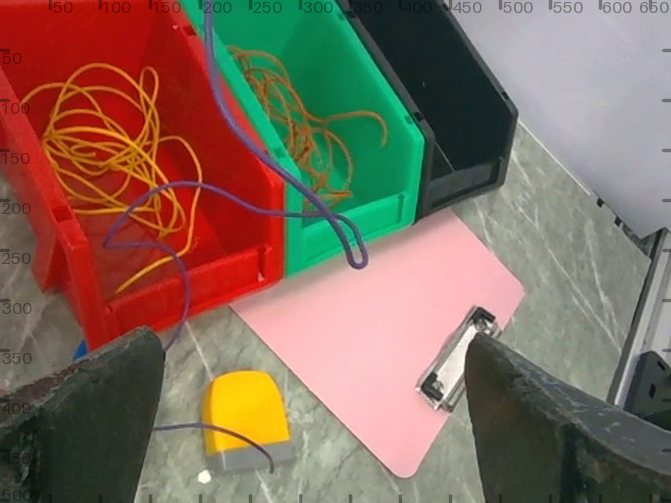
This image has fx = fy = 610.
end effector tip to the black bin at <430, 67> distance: 0.42 m
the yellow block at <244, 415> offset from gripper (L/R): 0.04 m to the left
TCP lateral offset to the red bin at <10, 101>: 0.14 m to the left
